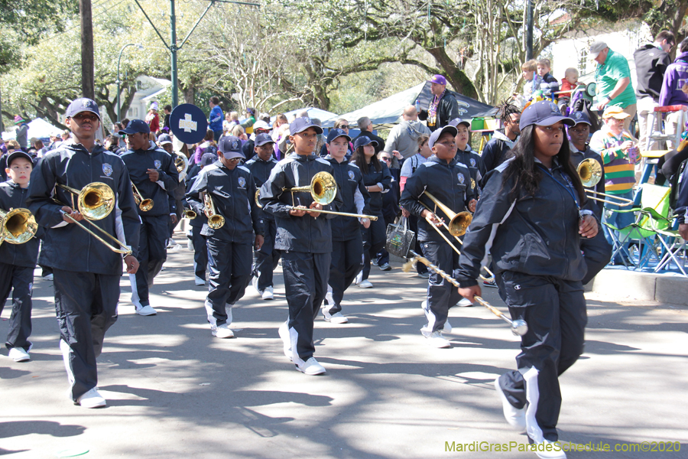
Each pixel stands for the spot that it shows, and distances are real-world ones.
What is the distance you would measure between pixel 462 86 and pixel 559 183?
2157cm

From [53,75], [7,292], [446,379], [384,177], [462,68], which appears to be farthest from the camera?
[53,75]

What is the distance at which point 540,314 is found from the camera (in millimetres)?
3635

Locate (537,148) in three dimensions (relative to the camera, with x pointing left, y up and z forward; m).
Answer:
(-1.15, 0.48, 3.78)

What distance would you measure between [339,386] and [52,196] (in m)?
2.58

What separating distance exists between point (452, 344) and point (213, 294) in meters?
2.46

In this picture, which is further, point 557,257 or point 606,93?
point 606,93

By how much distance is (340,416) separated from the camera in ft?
14.3

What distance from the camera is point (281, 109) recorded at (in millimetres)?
41781

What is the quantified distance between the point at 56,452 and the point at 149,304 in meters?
4.08

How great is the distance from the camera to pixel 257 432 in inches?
161

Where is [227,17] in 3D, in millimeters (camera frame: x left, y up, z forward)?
(5483, 9977, 30094)

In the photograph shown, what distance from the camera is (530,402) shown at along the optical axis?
3.68m

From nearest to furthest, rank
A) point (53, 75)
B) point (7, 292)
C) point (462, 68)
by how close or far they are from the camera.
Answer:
point (7, 292) → point (462, 68) → point (53, 75)

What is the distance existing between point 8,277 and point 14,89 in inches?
1768

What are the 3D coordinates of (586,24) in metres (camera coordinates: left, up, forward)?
(-8.32, 7.03, 21.92)

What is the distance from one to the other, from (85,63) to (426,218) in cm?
1140

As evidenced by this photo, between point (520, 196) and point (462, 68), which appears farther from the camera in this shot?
point (462, 68)

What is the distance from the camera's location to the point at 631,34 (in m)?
26.4

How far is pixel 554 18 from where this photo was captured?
2239cm

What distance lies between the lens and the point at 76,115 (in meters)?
4.61

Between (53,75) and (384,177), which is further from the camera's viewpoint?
(53,75)

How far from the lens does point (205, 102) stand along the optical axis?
2037 inches
